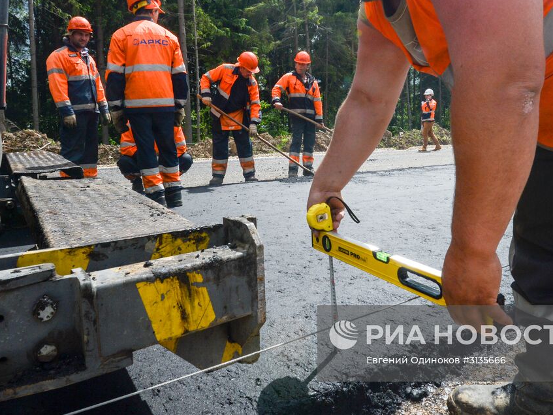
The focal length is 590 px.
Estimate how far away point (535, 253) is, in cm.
189.5
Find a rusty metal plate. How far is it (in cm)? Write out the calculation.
Pixel: (93, 214)
Endpoints: (23, 205), (193, 225)
Size in the image = sqrt((193 - 23)^2 + (225 - 205)^2) = 171 px
True size ≈ 58.9 cm
Depth = focal length * true size / size in the image = 590 * 58.9 / 171 = 203.2 cm
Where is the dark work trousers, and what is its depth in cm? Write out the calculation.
Pixel: (146, 144)
Endpoints: (148, 108), (163, 189)
Size in the image = sqrt((163 - 148)^2 + (189 - 108)^2) = 82 px
True size ≈ 65.1 cm
Depth = focal length * true size / size in the image = 590 * 65.1 / 82 = 468.4 cm
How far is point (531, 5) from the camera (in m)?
1.316
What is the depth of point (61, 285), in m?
1.423
